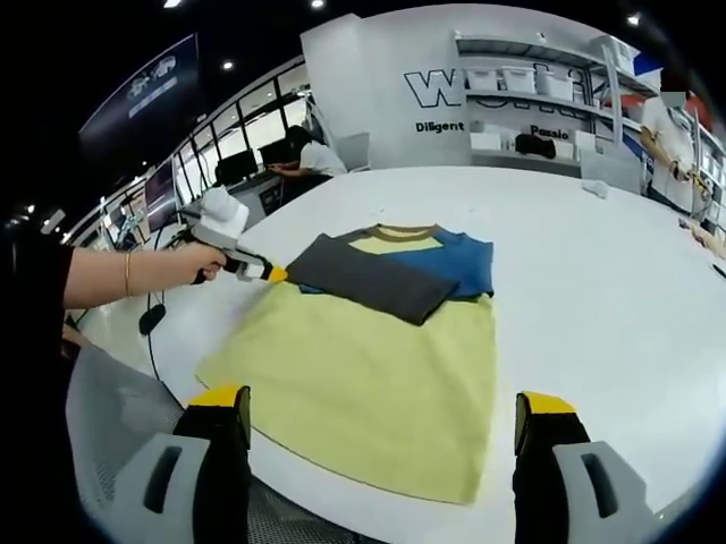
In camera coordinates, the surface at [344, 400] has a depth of 212 millimeters.
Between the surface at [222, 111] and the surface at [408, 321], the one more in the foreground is the surface at [408, 321].
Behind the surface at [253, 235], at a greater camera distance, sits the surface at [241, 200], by 1326 millimeters.
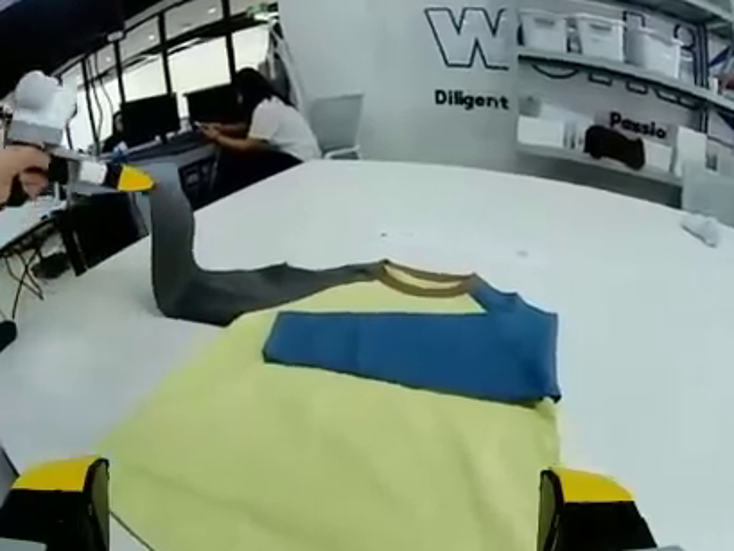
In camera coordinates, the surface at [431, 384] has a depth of 319 millimeters.
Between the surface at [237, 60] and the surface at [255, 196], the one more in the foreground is the surface at [255, 196].
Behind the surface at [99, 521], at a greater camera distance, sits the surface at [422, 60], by 2338 millimeters.
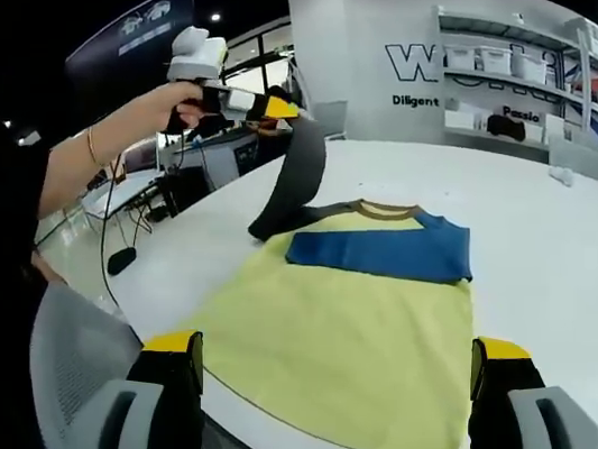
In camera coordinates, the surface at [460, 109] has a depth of 1598 millimeters.
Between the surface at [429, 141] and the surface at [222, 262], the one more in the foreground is the surface at [222, 262].
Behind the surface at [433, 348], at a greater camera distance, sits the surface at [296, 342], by 51 millimeters.
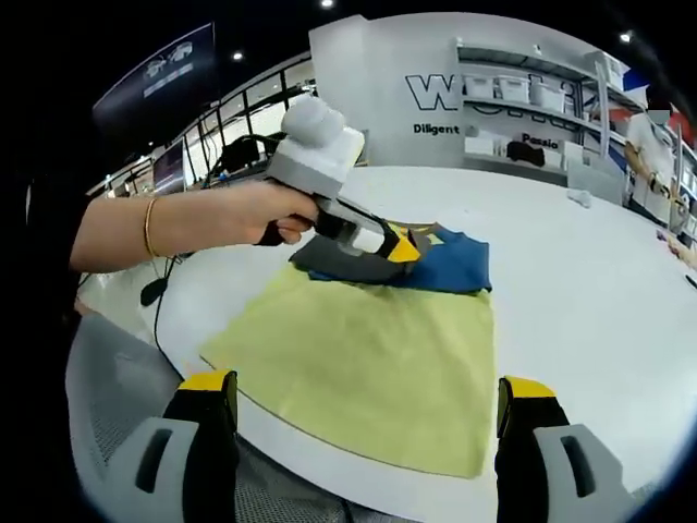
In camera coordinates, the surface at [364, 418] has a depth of 182 millimeters.
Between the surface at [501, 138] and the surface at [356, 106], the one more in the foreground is the surface at [501, 138].
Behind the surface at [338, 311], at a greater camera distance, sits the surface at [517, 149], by 1180 millimeters.
